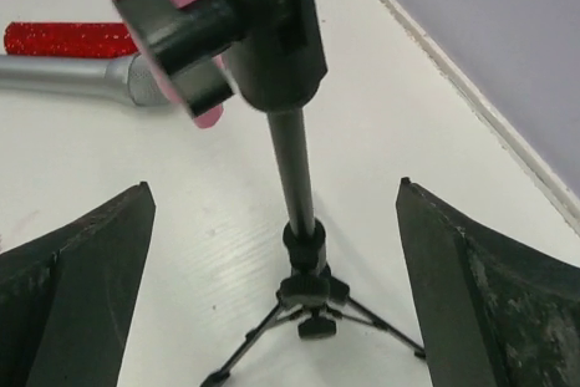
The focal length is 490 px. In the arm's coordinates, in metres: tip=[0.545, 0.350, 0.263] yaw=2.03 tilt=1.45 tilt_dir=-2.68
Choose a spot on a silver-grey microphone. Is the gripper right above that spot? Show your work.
Silver-grey microphone: pixel (121, 79)
Going straight down, the gripper lands at: (274, 195)
Gap right in the picture: about -0.152 m
Gap up in the picture: about 0.211 m
Picture right, in the arm's axes = (cos(yaw), sin(yaw)) = (cos(2.03), sin(2.03)) = (-0.443, 0.896)
Picture up, in the arm's axes = (-sin(yaw), cos(yaw)) = (-0.896, -0.443)
Move = gap right * picture right + gap up * picture up = -0.152 * (-0.443, 0.896) + 0.211 * (-0.896, -0.443) = (-0.122, -0.230) m
Goal = tip + move = (0.545, 0.350) + (-0.122, -0.230) = (0.423, 0.120) m
Distance to move = sqrt((-0.122)^2 + (-0.230)^2) = 0.260 m
Lined up (within 0.02 m)? 0.260 >= 0.02, so no
